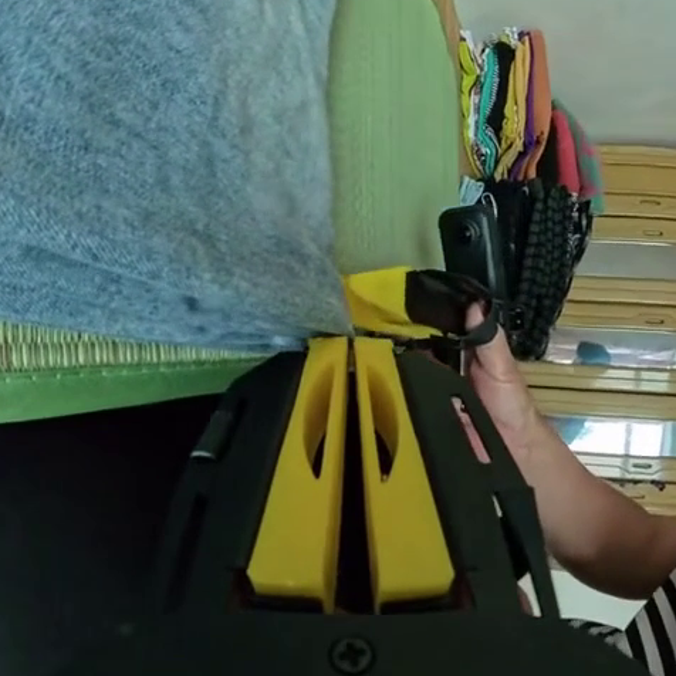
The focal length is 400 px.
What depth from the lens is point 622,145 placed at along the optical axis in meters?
1.399

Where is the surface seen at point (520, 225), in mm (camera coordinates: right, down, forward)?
(414, -261, 833)

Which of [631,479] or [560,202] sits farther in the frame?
[631,479]

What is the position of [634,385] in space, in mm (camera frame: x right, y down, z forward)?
(1257, 192, 1402)

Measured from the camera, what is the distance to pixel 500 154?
961 mm

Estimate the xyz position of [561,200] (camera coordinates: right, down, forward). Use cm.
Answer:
(49.4, -31.0, 77.5)

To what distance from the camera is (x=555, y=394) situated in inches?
60.72

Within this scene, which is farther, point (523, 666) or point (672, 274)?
point (672, 274)

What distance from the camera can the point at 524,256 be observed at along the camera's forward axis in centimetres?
82.3

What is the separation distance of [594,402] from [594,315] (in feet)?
1.219

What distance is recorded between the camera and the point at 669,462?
131.1 centimetres

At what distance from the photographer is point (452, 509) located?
0.071m

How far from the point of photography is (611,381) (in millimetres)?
1445

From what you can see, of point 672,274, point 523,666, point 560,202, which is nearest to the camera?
point 523,666

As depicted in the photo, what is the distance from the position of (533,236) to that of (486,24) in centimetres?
71.4

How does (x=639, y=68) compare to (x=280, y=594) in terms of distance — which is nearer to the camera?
(x=280, y=594)

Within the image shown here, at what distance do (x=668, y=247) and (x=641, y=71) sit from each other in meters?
0.789

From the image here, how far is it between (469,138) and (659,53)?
2.527ft

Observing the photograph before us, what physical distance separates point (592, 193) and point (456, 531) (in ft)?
4.684

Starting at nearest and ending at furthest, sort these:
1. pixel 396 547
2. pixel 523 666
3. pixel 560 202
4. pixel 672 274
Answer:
1. pixel 523 666
2. pixel 396 547
3. pixel 560 202
4. pixel 672 274

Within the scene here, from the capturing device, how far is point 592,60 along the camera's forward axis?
95.5 centimetres

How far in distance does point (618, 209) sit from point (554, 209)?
39.03 inches

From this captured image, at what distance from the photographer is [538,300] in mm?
808
